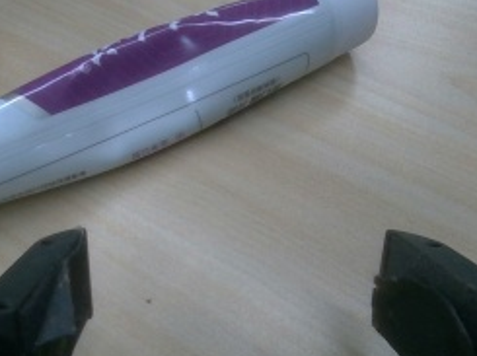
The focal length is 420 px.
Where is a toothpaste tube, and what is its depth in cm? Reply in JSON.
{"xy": [141, 94], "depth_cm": 14.0}
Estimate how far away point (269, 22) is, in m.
0.14
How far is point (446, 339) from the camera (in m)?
0.07
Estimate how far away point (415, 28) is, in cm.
17.7
